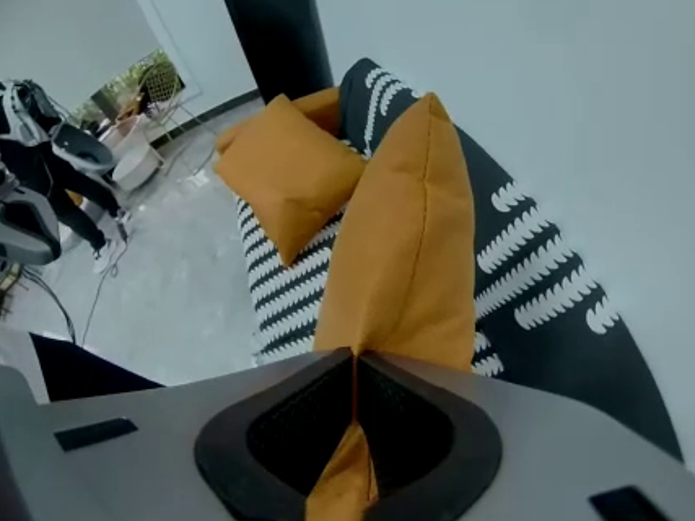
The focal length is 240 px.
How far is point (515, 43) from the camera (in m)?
0.28
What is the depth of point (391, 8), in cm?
51.2
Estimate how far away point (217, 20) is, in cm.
136.0
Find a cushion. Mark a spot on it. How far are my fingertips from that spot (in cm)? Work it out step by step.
Where the fingertips would meet: at (341, 345), depth ≈ 10.7 cm
Cushion: at (295, 175), depth ≈ 64.9 cm
Forward = object depth - fingertip depth = 64.9 - 10.7 = 54.2 cm
Right of the fingertips ≈ -16.0 cm
Down from the fingertips ≈ -20.4 cm
Straight-line distance = √(forward² + right² + down²) = √(54.2² + (-16.0)² + (-20.4)²) = 60.1 cm
